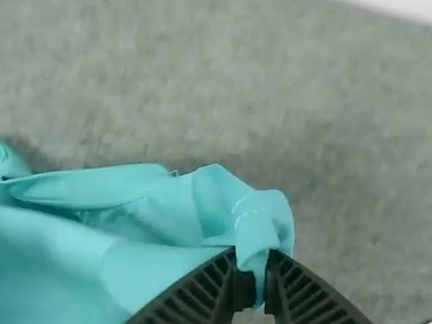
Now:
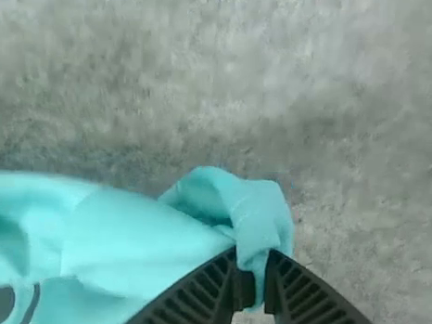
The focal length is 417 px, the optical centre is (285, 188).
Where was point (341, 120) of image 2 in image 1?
[240, 154]
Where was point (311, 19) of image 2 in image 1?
[212, 95]
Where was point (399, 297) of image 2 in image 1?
hidden
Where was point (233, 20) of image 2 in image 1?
[161, 98]
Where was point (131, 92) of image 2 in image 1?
[93, 145]
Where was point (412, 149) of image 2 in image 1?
[290, 170]
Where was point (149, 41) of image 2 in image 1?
[105, 113]
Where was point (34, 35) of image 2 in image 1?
[24, 113]
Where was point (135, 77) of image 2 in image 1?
[96, 136]
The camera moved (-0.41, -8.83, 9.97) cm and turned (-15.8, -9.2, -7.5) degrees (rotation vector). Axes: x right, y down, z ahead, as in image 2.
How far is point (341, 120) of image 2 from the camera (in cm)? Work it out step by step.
Match in image 1: (240, 154)
Lens distortion: small
Without the rotation = (240, 154) rotated by (15.8, 9.2, 7.5) degrees = (320, 31)
Disparity in y = 31 - 120 = -89 px
Pixels from centre = 31 - 188 = -157 px
Depth = (focal length · move down - pixels from centre · move ahead) / disparity = (417 · (-8.83) - (-157) · 9.97) / (-89) = (-3682.11 - (-1565.29)) / (-89) = -2116.82 / (-89) = 23.8 cm
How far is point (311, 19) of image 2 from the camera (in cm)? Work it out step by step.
Match in image 1: (212, 95)
Lens distortion: small
Without the rotation = (212, 95) rotated by (15.8, 9.2, 7.5) degrees = (298, -40)
Disparity in y = -40 - 19 = -59 px
Pixels from centre = -40 - 188 = -228 px
Depth = (focal length · move down - pixels from centre · move ahead) / disparity = (417 · (-8.83) - (-228) · 9.97) / (-59) = (-3682.11 - (-2273.16)) / (-59) = -1408.95 / (-59) = 23.9 cm
